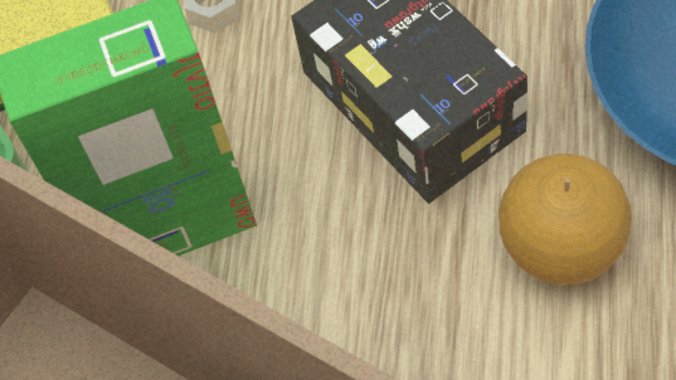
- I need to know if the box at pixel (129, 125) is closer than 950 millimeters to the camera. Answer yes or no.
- yes
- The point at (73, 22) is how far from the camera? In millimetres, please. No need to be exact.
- The camera is 850 millimeters from the point at (73, 22).
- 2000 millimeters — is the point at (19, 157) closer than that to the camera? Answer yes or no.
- yes
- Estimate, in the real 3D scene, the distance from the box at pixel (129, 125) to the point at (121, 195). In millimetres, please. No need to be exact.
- 61 millimeters or so.
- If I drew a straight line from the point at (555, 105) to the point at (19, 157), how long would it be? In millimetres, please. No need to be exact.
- Best guess: 316 millimeters.
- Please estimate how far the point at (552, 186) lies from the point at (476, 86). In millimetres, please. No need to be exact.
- They're about 77 millimeters apart.
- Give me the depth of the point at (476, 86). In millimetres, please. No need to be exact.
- Approximately 769 millimeters.
